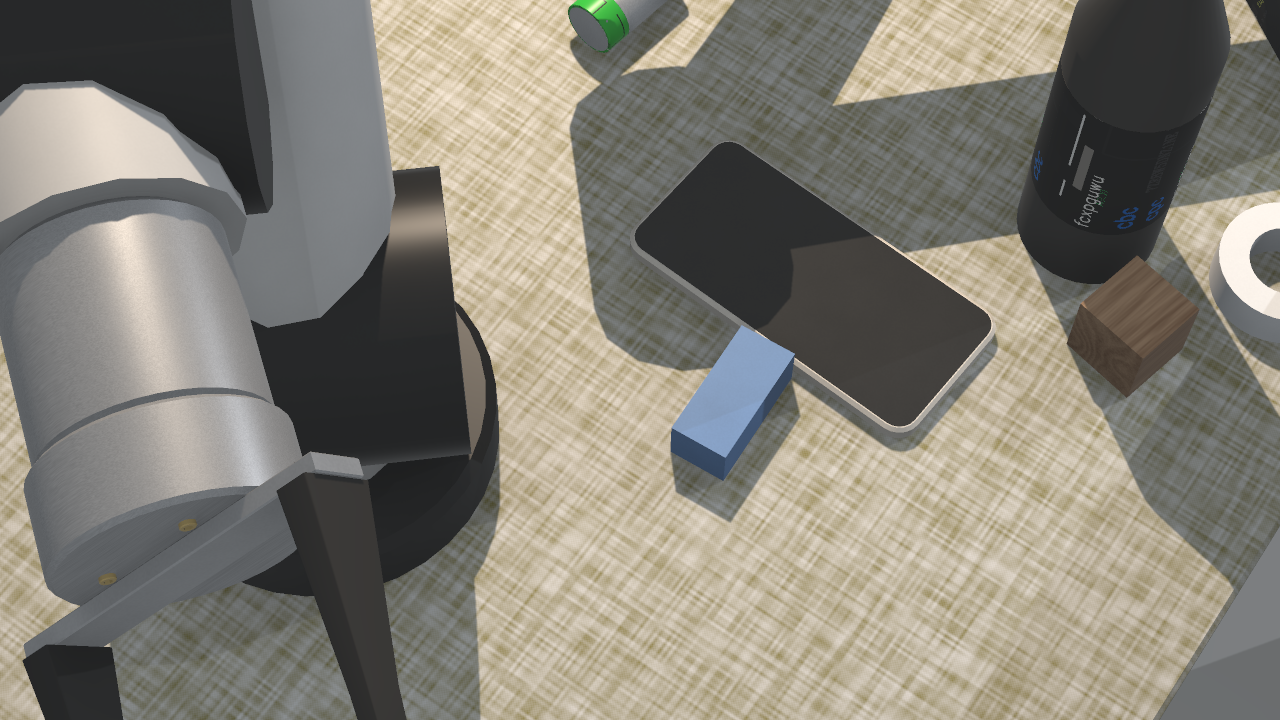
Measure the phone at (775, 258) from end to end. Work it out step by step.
True size ≈ 14.8 cm
Edge pixels: (673, 186), (954, 385)
Size in pixels = √((954 − 673)² + (385 − 186)²) = 344 px
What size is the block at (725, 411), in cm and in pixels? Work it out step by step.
True size ≈ 5.9 cm
Edge pixels: (692, 462), (772, 342)
Size in pixels = √((772 − 692)² + (462 − 342)²) = 144 px
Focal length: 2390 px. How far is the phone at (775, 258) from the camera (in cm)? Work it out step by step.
Depth = focal length × true size ÷ size in pixels = 2390 × 14.8 ÷ 344 = 102.8 cm
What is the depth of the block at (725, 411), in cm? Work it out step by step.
Depth = focal length × true size ÷ size in pixels = 2390 × 5.9 ÷ 144 = 97.9 cm
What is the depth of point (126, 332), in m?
0.65
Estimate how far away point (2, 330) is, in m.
0.67
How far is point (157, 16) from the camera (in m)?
0.67
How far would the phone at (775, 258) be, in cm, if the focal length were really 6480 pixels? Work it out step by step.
Depth = focal length × true size ÷ size in pixels = 6480 × 14.8 ÷ 344 = 278.8 cm
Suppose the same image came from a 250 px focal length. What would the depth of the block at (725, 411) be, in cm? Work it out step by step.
Depth = focal length × true size ÷ size in pixels = 250 × 5.9 ÷ 144 = 10.2 cm
